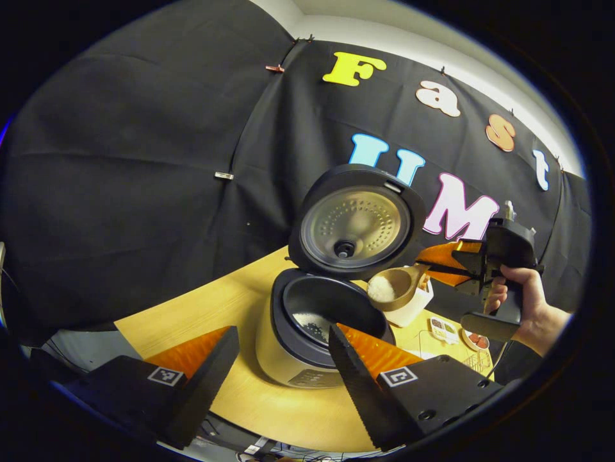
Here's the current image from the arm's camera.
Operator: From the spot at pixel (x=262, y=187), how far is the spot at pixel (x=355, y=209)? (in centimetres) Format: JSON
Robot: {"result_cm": 64.7}
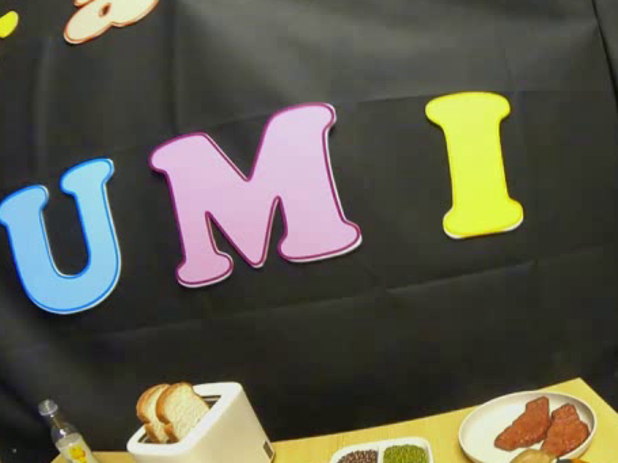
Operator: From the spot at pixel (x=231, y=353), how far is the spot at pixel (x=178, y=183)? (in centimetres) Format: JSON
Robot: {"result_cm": 38.3}
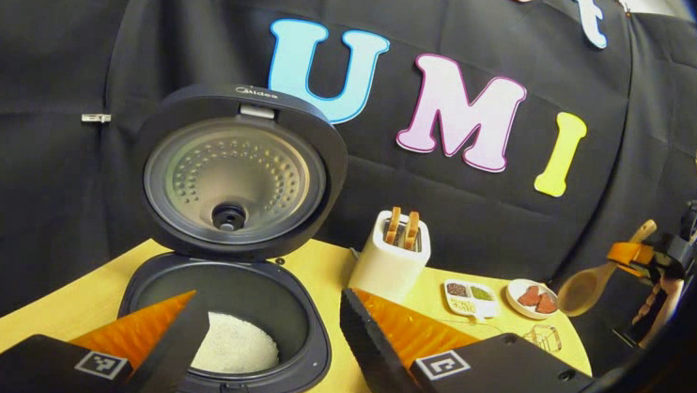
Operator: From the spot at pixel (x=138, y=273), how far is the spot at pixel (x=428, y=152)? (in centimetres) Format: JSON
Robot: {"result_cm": 72.9}
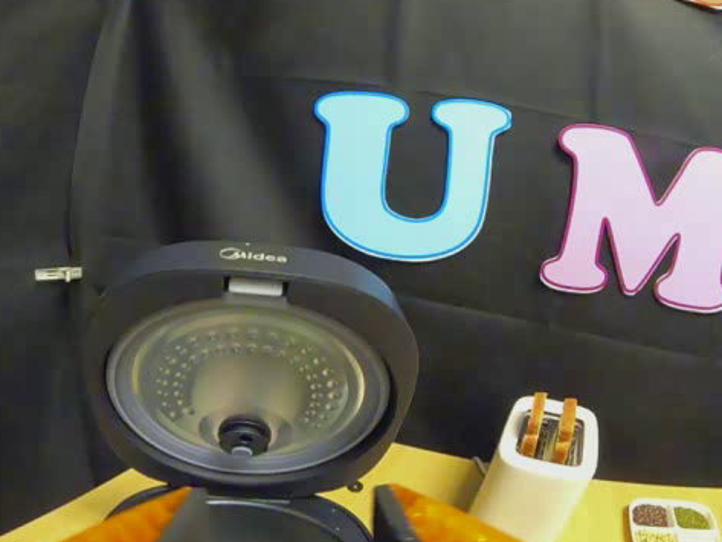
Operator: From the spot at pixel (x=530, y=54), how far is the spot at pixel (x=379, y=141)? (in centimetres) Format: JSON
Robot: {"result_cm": 31.4}
